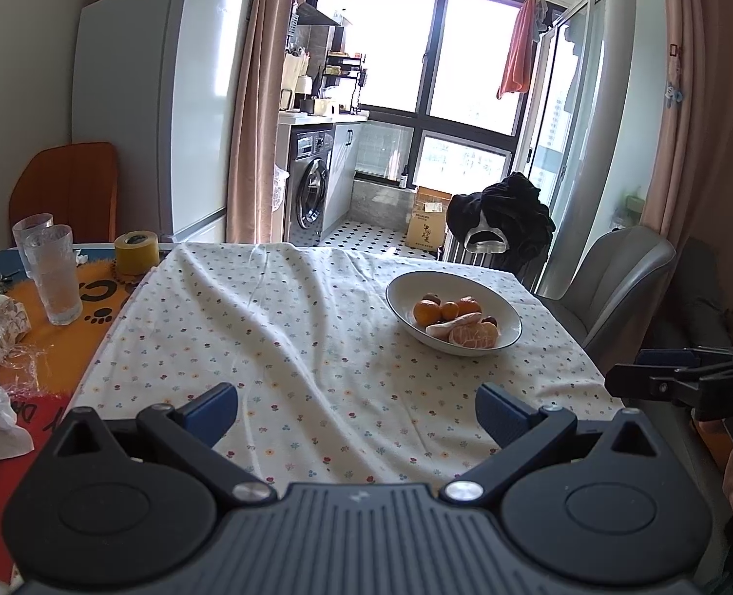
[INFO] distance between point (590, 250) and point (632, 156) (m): 0.4
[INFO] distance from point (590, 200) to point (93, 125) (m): 1.9
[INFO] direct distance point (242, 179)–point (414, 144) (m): 1.9
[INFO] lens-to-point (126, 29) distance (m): 0.7
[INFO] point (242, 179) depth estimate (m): 1.3
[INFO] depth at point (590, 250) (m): 1.2
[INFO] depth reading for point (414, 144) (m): 2.8
